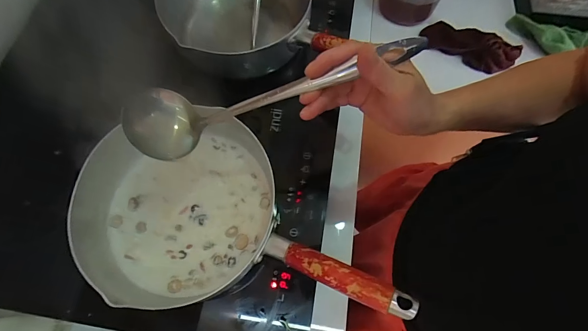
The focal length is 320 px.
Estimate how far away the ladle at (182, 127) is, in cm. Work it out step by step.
Edges: (121, 108), (425, 48)
Actual span ≈ 28.2 cm
Span in the image = √((425 - 121)² + (108 - 48)²) = 310 px
Distance = focal length × actual span / span in the image = 320 × 28.2 / 310 = 29.1 cm
